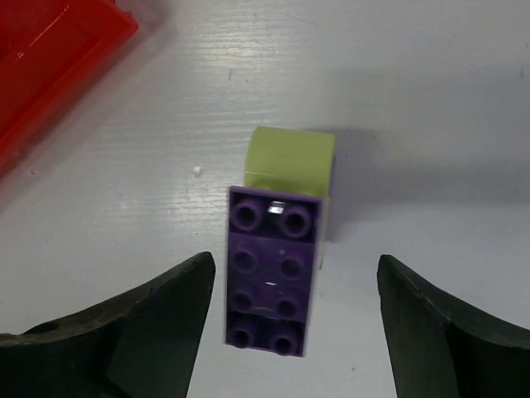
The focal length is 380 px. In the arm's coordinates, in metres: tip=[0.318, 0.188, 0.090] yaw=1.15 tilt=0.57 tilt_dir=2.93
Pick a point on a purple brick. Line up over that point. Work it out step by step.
Purple brick: pixel (271, 272)
Going straight down, the gripper lands at: (293, 263)
Offset right in the image ≈ -0.005 m
Offset up in the image ≈ 0.003 m
Image right, in the arm's axes = (cos(yaw), sin(yaw)) = (cos(1.15), sin(1.15)) = (0.408, 0.913)
Image up, in the arm's axes = (-sin(yaw), cos(yaw)) = (-0.913, 0.408)
Move = offset right × image right + offset up × image up = -0.005 × (0.408, 0.913) + 0.003 × (-0.913, 0.408) = (-0.005, -0.003) m
Goal = tip + move = (0.318, 0.188) + (-0.005, -0.003) = (0.313, 0.185) m
Length of the move = √((-0.005)² + (-0.003)²) = 0.006 m
Lined up already (within 0.02 m)? 0.006 < 0.02, so yes
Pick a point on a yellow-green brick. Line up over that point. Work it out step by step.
Yellow-green brick: pixel (291, 161)
Going straight down, the gripper lands at: (293, 263)
Offset right in the image ≈ -0.001 m
Offset up in the image ≈ 0.039 m
Image right, in the arm's axes = (cos(yaw), sin(yaw)) = (cos(1.15), sin(1.15)) = (0.408, 0.913)
Image up, in the arm's axes = (-sin(yaw), cos(yaw)) = (-0.913, 0.408)
Move = offset right × image right + offset up × image up = -0.001 × (0.408, 0.913) + 0.039 × (-0.913, 0.408) = (-0.036, 0.015) m
Goal = tip + move = (0.318, 0.188) + (-0.036, 0.015) = (0.282, 0.203) m
Length of the move = √((-0.036)² + 0.015²) = 0.039 m
Lined up already (within 0.02 m)? 0.039 ≥ 0.02, so no
